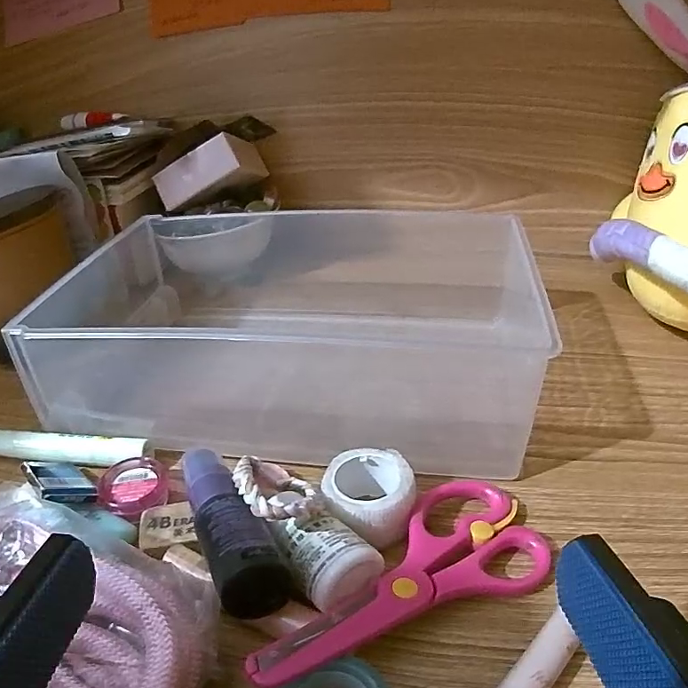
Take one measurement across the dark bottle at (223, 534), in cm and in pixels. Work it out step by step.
Physical span ≈ 2.4 cm
Edges: (198, 544), (262, 520)
Apparent span = √((262 − 198)² + (544 − 520)²) = 68 px
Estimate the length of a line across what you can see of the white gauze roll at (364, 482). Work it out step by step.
Physical span ≈ 3.9 cm
Edges: (334, 459), (409, 517)
Apparent span = √((409 − 334)² + (517 − 459)²) = 95 px
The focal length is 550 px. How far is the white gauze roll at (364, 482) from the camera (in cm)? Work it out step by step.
Depth = focal length × physical span / apparent span = 550 × 3.9 / 95 = 22.6 cm
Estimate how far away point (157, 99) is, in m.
0.437
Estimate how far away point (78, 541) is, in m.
0.101
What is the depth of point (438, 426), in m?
0.229
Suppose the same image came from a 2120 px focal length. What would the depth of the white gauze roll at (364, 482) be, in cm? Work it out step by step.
Depth = focal length × physical span / apparent span = 2120 × 3.9 / 95 = 87.0 cm
